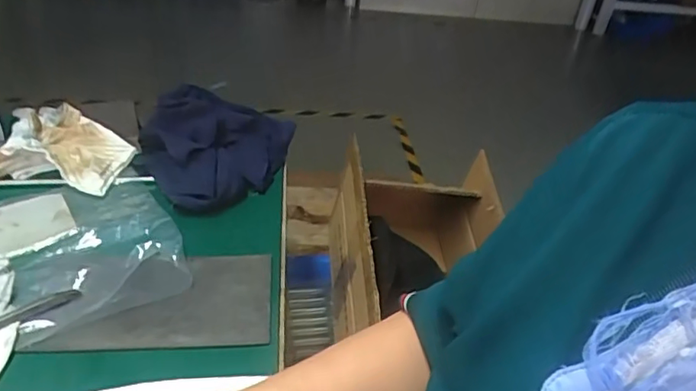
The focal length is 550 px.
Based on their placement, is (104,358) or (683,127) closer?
(683,127)

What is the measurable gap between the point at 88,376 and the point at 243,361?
0.11 metres

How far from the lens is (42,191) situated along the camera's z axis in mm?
603

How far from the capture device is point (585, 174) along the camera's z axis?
0.25 meters

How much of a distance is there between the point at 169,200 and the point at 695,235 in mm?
504

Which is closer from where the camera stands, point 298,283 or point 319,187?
point 298,283

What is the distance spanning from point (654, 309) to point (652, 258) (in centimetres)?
4.5

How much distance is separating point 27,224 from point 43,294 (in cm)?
11.9

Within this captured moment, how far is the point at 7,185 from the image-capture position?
0.61 metres

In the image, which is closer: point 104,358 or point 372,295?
point 104,358

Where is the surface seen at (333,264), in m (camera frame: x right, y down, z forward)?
(-0.020, 0.101, 0.798)

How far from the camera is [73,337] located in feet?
1.45

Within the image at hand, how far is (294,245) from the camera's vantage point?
4.960ft

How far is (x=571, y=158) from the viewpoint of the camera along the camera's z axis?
261 mm

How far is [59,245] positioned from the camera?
0.53 metres

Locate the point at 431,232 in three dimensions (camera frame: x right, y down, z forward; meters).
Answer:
(0.126, 0.056, 0.830)

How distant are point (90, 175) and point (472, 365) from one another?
19.82 inches

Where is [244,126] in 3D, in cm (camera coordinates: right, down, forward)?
(-12.5, -8.4, 66.8)

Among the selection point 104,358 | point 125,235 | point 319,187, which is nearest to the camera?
point 104,358

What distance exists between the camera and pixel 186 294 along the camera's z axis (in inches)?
19.23

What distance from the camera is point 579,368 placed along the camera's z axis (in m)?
0.18

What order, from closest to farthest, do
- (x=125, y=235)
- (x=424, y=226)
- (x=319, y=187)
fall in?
1. (x=125, y=235)
2. (x=424, y=226)
3. (x=319, y=187)

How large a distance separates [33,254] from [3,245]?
0.05 m
